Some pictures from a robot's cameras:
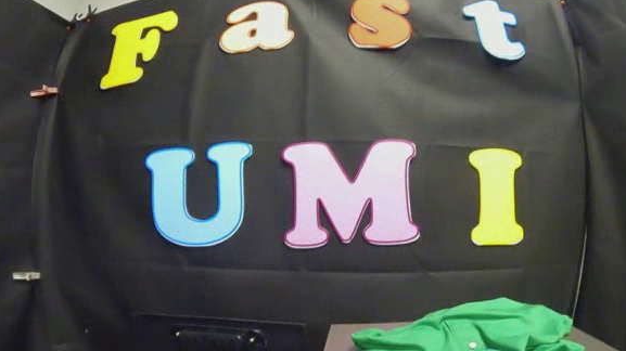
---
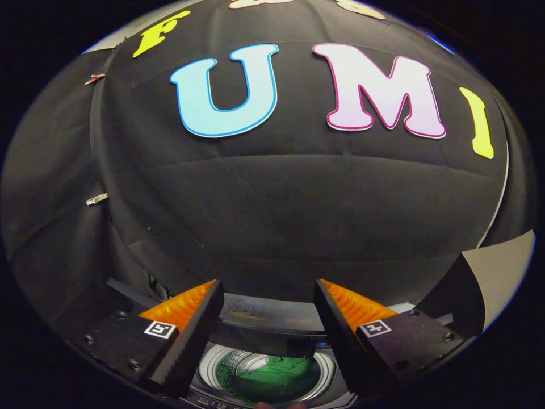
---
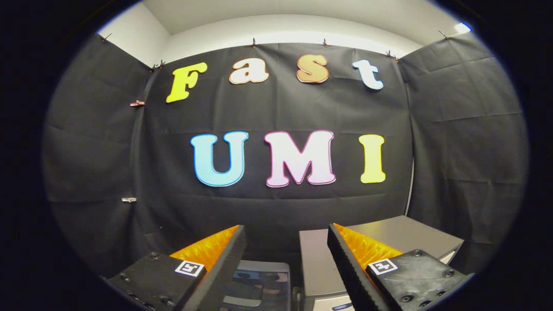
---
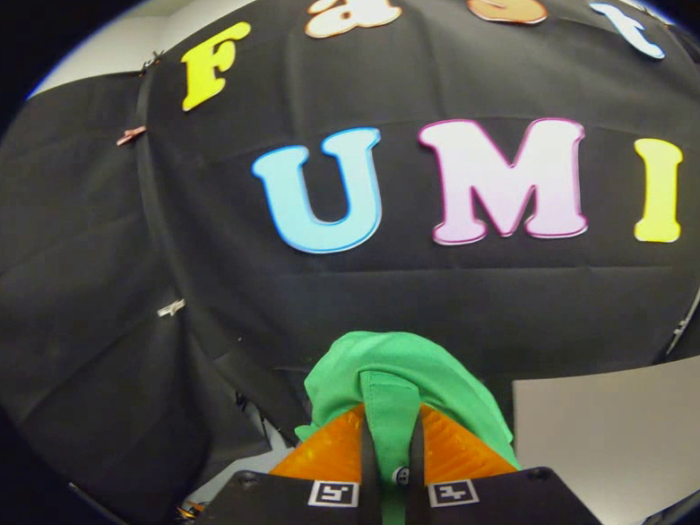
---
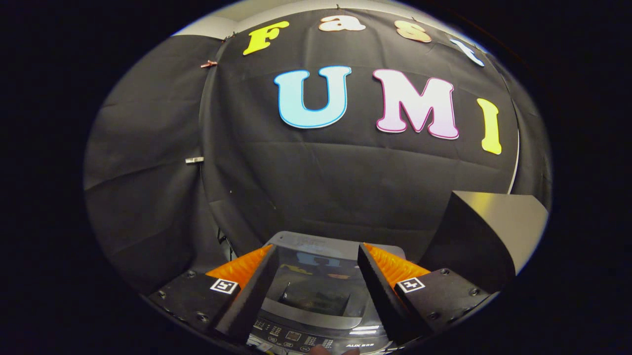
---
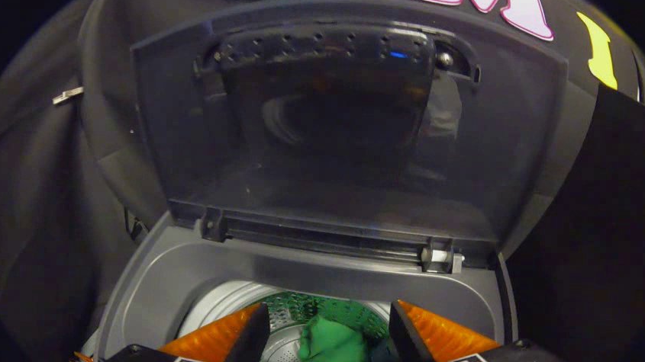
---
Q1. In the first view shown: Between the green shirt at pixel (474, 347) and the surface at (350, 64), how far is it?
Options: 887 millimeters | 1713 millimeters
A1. 887 millimeters

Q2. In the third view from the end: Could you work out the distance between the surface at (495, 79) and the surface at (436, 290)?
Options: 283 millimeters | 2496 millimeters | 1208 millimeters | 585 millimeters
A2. 585 millimeters

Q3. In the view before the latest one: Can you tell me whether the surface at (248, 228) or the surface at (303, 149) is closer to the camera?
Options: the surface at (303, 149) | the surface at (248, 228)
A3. the surface at (303, 149)

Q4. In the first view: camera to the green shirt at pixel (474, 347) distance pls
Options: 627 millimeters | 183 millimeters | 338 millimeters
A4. 338 millimeters

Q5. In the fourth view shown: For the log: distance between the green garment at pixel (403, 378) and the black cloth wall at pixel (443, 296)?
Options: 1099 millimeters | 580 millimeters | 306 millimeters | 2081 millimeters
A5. 580 millimeters

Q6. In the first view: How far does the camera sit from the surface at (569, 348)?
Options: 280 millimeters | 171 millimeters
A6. 280 millimeters

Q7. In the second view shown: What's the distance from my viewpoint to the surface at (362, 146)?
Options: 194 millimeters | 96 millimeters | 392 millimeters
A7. 392 millimeters

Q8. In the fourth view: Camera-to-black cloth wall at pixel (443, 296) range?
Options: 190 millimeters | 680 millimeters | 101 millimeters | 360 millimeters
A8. 680 millimeters

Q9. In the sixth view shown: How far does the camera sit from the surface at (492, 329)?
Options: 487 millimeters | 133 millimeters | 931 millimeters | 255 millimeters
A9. 133 millimeters

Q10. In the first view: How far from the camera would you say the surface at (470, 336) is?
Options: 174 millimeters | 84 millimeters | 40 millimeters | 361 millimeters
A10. 361 millimeters

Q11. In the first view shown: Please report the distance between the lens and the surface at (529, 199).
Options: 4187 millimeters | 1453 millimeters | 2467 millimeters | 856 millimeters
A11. 856 millimeters

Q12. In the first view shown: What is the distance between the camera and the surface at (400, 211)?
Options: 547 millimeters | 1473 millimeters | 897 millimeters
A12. 897 millimeters

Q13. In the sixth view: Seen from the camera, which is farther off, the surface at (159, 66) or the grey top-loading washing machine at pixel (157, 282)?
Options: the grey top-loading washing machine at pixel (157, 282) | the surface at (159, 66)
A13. the grey top-loading washing machine at pixel (157, 282)

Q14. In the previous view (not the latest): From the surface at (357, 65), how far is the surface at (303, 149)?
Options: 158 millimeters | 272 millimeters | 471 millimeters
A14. 471 millimeters

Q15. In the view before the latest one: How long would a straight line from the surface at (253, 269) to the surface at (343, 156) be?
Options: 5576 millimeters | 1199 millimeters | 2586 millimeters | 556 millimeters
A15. 556 millimeters

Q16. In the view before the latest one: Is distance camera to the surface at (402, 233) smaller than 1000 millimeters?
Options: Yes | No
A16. Yes

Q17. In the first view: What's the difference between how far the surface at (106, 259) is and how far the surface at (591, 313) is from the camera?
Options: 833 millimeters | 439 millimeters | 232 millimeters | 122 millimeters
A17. 232 millimeters

